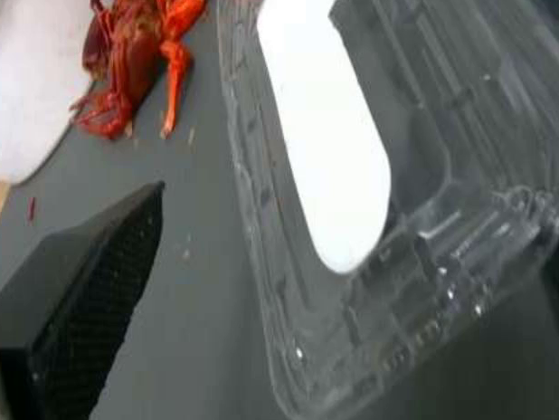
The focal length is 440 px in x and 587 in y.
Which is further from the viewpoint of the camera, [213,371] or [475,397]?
[213,371]

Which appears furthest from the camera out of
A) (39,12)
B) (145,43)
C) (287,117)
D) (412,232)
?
(39,12)

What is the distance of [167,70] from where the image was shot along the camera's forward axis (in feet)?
0.999

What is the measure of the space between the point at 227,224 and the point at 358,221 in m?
0.087

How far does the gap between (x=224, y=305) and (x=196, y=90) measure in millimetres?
120

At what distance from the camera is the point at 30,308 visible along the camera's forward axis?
0.254 feet

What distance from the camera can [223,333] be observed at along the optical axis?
0.595 feet

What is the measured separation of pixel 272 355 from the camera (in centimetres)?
16.1

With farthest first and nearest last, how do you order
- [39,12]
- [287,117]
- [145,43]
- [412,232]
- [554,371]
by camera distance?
[39,12]
[145,43]
[287,117]
[412,232]
[554,371]

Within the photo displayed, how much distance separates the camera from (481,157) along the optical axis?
11.3 cm

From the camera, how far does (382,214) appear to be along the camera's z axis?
0.125 m

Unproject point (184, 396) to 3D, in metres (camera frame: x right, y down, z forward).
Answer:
(-0.039, 0.057, 0.185)

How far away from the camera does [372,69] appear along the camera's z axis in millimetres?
141

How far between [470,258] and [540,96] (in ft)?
0.117

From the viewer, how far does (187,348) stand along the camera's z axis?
19.3 centimetres

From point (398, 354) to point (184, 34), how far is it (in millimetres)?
238

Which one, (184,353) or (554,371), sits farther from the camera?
(184,353)

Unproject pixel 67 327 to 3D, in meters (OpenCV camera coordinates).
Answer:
(-0.036, 0.015, 0.078)

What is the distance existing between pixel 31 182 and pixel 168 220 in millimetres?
248

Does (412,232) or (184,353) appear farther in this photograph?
(184,353)

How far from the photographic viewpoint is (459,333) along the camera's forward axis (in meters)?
0.119

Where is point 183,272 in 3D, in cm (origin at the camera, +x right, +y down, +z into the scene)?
(-4.6, 2.2, 21.3)

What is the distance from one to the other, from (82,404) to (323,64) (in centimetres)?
11.2
